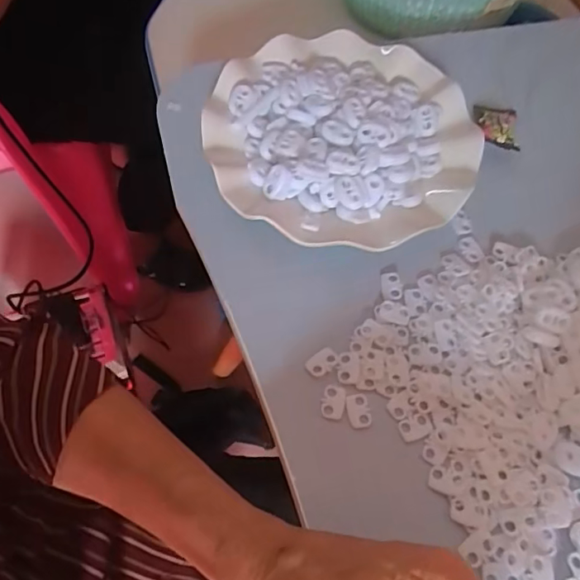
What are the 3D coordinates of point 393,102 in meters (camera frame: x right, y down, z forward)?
(0.070, -0.128, 0.356)

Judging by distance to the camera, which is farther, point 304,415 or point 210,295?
point 210,295

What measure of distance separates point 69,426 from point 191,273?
0.83 meters

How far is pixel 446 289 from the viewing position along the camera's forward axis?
0.32m

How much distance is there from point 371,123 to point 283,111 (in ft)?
0.20

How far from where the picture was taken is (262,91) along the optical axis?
14.06 inches

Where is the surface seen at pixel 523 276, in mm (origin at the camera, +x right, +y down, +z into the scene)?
(143, -8, 321)

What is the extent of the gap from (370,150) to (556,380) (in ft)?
0.57

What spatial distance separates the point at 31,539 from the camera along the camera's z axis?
1.155 feet

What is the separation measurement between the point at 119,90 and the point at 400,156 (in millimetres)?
489

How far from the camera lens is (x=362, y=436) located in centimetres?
27.7

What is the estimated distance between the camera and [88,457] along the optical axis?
264 millimetres

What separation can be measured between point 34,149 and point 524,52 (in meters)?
0.67

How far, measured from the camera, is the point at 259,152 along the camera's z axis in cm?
33.9

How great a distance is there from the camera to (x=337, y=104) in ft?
1.13

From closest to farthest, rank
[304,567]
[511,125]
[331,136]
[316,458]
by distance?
[304,567], [316,458], [331,136], [511,125]

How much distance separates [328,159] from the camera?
12.75 inches

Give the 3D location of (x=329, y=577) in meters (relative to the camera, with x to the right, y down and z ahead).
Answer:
(0.015, 0.107, 0.195)

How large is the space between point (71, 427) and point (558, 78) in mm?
436

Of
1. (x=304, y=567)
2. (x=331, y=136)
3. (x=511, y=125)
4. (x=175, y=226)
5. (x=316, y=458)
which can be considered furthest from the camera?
(x=175, y=226)

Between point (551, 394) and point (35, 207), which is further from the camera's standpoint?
point (35, 207)

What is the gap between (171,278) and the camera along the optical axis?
110.5 centimetres
